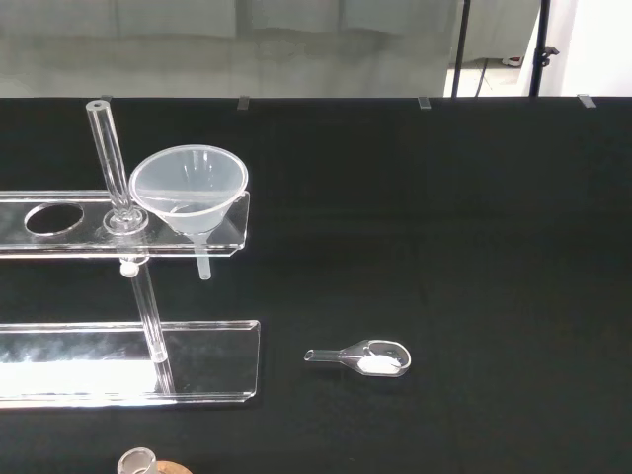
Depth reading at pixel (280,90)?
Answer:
About 1.538 meters.
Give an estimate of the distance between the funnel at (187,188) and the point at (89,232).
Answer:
About 0.085 meters.
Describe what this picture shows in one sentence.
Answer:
A clear plastic stand holding a translucent funnel sits on a black surface, with a small clear scoop lying to its right and part of a round, clear-rimmed object at the bottom edge.
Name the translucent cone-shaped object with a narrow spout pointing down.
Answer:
A plastic funnel
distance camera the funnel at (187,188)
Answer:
About 0.505 meters.
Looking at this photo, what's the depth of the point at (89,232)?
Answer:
About 0.485 meters.
